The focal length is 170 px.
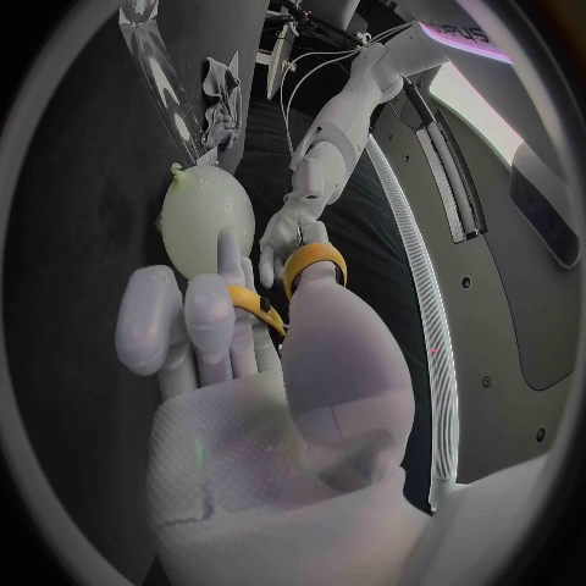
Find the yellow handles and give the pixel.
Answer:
(305, 272)

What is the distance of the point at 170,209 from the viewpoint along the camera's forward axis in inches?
7.12

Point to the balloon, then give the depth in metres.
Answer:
[208, 220], 0.191 metres

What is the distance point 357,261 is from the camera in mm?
1134

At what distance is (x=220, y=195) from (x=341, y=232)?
43.93 inches

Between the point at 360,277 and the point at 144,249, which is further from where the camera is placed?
the point at 360,277

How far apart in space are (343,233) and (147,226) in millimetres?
1202

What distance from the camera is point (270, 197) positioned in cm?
103.6

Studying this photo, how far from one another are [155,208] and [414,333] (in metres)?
1.637

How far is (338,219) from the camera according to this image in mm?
1210

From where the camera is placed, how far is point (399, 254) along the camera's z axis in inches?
55.04

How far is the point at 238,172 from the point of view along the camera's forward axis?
1.020 metres

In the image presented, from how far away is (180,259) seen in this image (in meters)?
0.208

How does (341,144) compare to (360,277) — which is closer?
(341,144)

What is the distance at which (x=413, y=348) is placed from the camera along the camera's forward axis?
43.01 inches

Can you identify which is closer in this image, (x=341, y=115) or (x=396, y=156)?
(x=341, y=115)

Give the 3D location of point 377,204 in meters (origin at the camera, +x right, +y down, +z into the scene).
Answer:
(0.984, -0.771, 1.555)

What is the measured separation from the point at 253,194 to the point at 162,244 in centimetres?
87.5

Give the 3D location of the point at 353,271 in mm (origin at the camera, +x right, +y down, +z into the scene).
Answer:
(454, -114, 1089)
